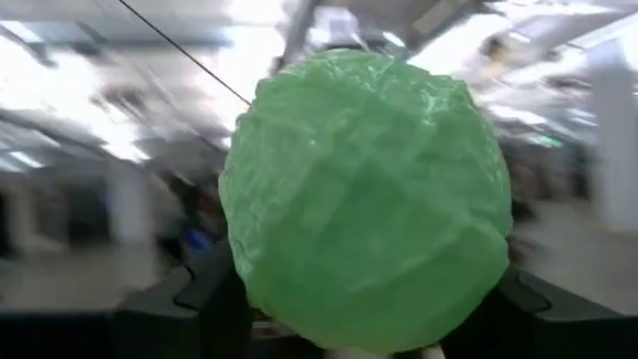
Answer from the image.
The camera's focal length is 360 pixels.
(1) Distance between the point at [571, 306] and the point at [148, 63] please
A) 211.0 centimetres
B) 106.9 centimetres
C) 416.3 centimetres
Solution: C
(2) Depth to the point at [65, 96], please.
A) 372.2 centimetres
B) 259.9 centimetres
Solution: A
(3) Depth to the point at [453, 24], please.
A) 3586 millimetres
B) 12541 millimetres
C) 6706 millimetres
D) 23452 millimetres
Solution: A
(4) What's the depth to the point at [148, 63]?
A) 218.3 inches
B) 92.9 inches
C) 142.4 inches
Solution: C
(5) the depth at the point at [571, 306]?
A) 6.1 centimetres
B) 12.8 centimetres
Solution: A
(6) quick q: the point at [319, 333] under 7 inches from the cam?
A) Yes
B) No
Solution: A
